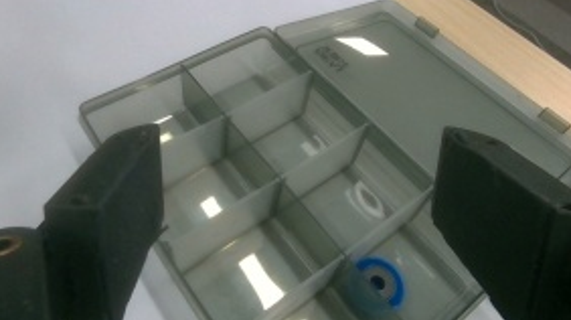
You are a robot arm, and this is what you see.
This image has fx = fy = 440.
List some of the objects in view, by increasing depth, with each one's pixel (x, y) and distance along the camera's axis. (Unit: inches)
blue ring: [395, 300]; 8.6 in
white ring: [363, 199]; 10.3 in

